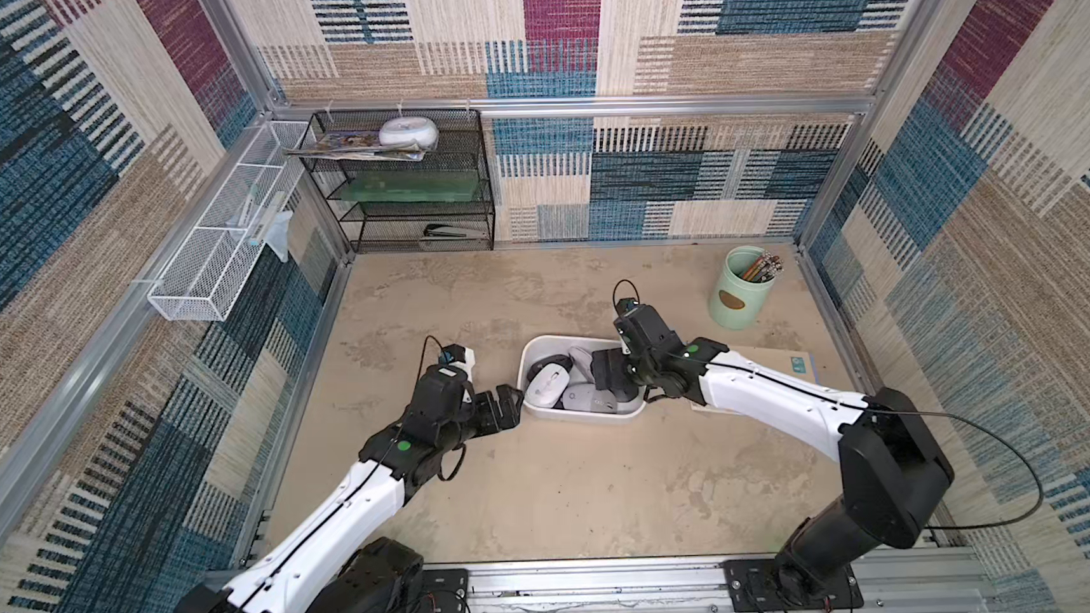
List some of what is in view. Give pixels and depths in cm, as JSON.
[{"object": "black stapler bottom shelf", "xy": [449, 230], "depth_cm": 111.6}, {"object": "black wire shelf rack", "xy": [380, 211], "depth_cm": 117.1}, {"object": "bundle of pencils", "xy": [766, 267], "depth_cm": 94.1}]
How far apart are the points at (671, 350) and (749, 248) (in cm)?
44.0
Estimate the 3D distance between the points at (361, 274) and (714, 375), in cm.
90.9
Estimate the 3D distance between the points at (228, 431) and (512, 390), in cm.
50.5
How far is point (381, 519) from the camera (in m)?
0.540
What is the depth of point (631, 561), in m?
0.785
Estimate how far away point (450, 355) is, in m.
0.750
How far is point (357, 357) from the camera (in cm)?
102.6
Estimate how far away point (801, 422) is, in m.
0.507
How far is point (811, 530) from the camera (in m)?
0.606
